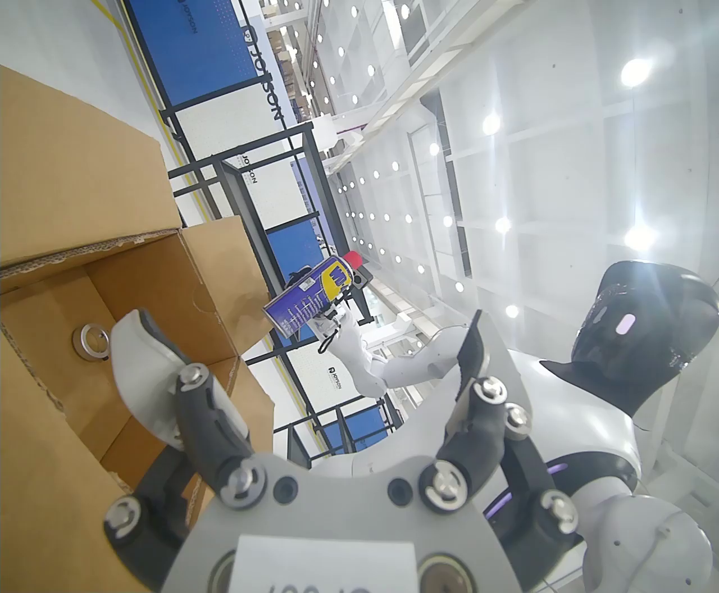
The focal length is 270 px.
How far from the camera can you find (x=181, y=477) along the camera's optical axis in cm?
8.4

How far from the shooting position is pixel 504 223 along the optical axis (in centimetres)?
479.1

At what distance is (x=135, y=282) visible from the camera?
0.396 metres

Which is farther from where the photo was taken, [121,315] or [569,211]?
[569,211]

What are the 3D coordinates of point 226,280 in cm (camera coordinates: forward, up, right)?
(45.3, 3.5, -19.8)

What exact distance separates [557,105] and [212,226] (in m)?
5.080

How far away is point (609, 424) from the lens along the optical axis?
0.373 m

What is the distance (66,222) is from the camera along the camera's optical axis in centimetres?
17.7

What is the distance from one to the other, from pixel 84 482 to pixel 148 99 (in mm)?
3253

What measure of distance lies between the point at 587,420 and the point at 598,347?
0.490 ft

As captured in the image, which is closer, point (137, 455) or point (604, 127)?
point (137, 455)

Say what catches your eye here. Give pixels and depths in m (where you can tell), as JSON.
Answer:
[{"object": "small metal ring", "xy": [90, 342]}, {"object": "can", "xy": [312, 296], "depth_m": 0.449}]

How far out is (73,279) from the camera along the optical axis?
1.151 ft

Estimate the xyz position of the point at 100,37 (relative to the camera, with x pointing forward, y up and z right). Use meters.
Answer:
(1.680, 1.916, -1.761)

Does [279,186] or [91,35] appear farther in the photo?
[279,186]

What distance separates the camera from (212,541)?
0.052 meters

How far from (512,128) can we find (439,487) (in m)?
5.589

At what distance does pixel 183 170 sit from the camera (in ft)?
2.973
